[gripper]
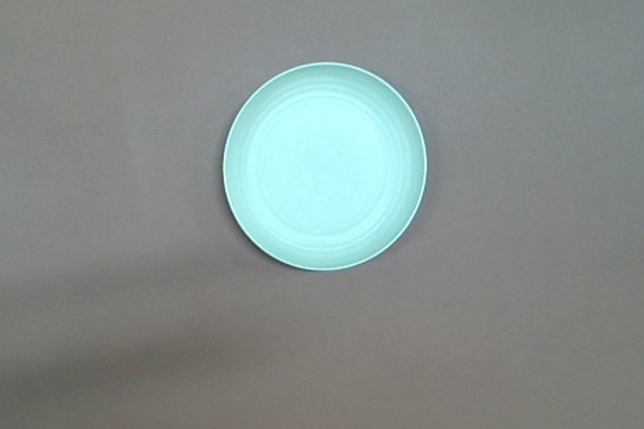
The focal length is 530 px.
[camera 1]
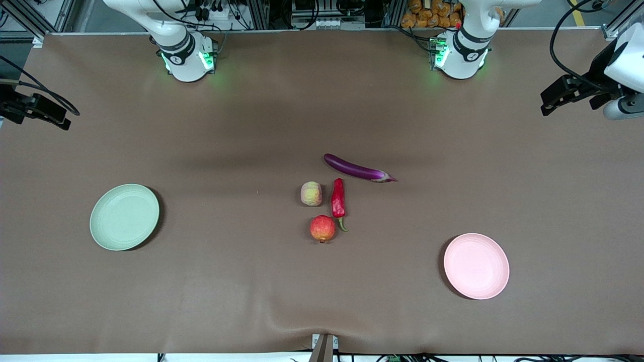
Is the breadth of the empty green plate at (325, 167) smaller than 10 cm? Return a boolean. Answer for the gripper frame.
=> False
